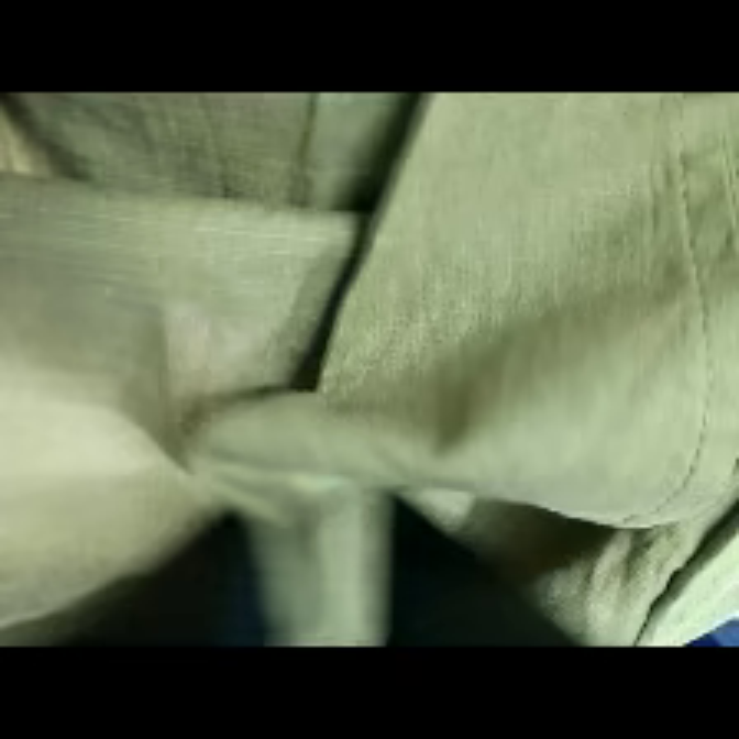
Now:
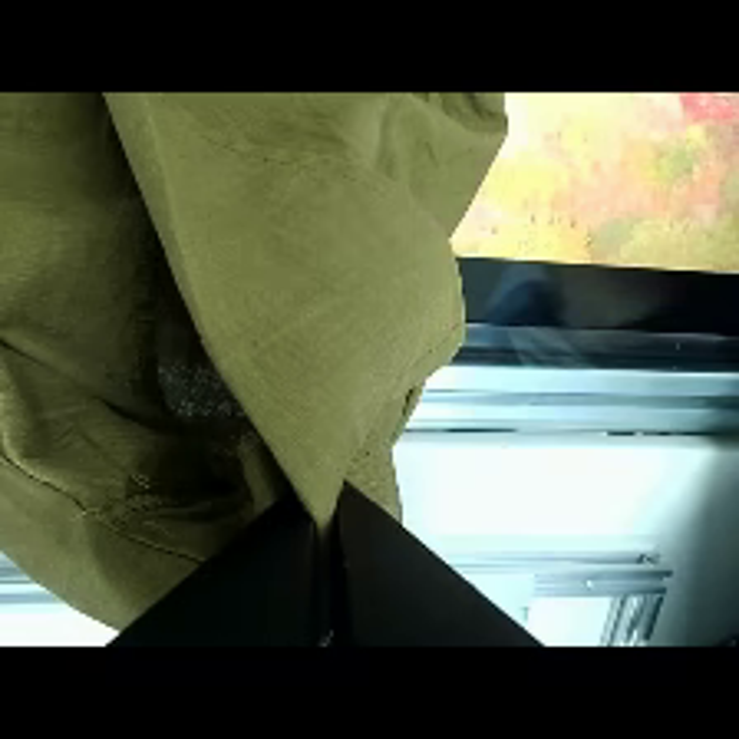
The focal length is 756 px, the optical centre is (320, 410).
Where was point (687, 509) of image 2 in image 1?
out of view
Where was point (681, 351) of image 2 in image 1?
out of view
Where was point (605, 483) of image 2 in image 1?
out of view
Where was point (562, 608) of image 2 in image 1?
out of view
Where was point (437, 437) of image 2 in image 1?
out of view
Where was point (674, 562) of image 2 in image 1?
out of view
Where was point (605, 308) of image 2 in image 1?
out of view
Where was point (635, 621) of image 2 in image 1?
out of view
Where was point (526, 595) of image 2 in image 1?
out of view
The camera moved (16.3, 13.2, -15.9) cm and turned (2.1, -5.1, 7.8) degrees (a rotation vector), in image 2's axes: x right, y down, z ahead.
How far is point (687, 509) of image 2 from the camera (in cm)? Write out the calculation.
In image 1: out of view, so can't triangulate
Depth ≈ 55.6 cm
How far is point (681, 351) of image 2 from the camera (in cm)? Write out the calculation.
In image 1: out of view, so can't triangulate
Depth ≈ 51.7 cm
